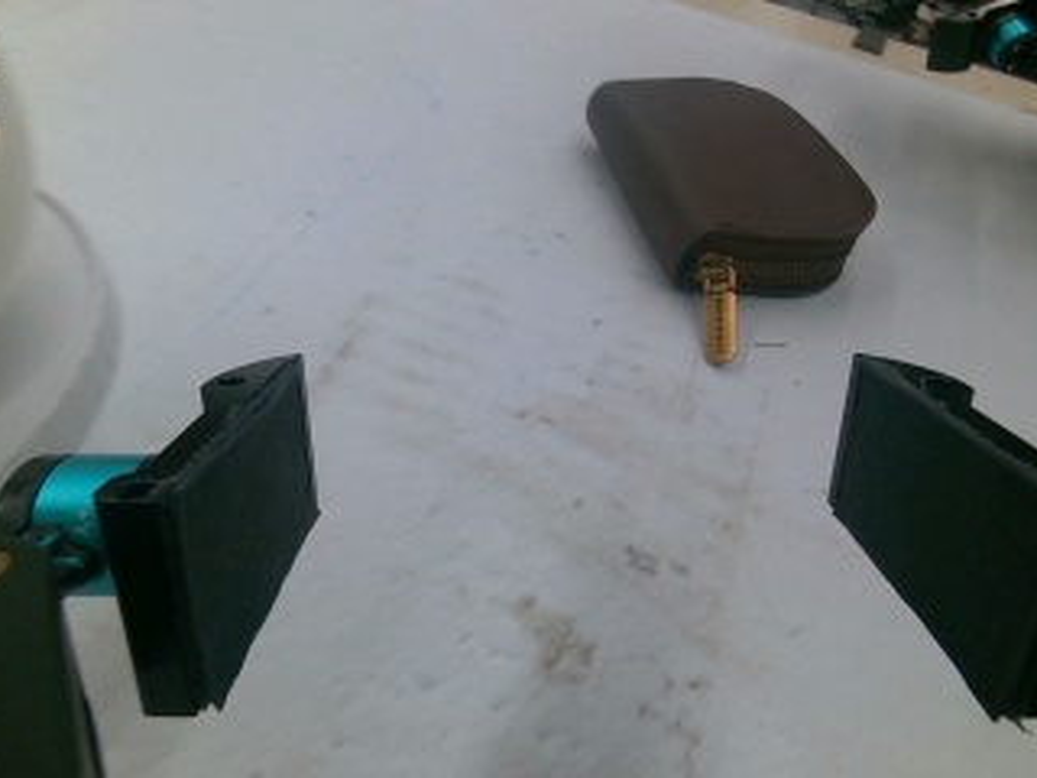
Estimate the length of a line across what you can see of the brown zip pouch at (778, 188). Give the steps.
True span ~ 9.3 cm
Edge pixels: (617, 188), (870, 188)
Span in pixels = 870 - 617 = 253 px
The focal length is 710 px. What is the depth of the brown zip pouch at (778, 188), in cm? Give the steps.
Distance = focal length * true span / span in pixels = 710 * 9.3 / 253 = 26.1 cm
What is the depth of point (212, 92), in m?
0.28
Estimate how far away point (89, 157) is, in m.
0.24
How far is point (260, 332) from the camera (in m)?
0.20
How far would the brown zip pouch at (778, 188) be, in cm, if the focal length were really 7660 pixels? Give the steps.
Distance = focal length * true span / span in pixels = 7660 * 9.3 / 253 = 281.6 cm
